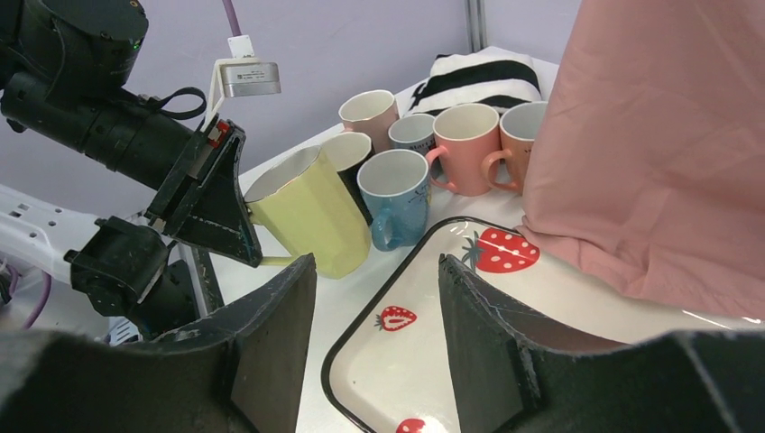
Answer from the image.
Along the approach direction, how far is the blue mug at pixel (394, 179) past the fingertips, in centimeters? Measured along the approach axis, the fingertips are short of the blue mug at pixel (394, 179) by 25.9 cm.
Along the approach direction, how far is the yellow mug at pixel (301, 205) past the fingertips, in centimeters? Measured along the approach axis, the fingertips are short of the yellow mug at pixel (301, 205) by 13.0 cm.
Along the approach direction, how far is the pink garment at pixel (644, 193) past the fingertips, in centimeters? Measured along the approach axis, the fingertips are short of the pink garment at pixel (644, 193) by 18.1 cm.
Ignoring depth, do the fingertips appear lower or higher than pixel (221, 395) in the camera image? In the camera image, the fingertips appear higher than pixel (221, 395).
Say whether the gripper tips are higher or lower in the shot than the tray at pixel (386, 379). In the shot, the gripper tips appear higher than the tray at pixel (386, 379).
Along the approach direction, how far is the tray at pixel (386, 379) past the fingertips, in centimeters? Measured along the approach axis, the fingertips are short of the tray at pixel (386, 379) by 3.5 cm.
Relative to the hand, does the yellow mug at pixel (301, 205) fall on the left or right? The yellow mug at pixel (301, 205) is positioned to the gripper's left.
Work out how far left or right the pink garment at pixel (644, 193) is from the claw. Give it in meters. Lining my fingers up with the pink garment at pixel (644, 193) takes a sideways move of 0.265 m to the right.
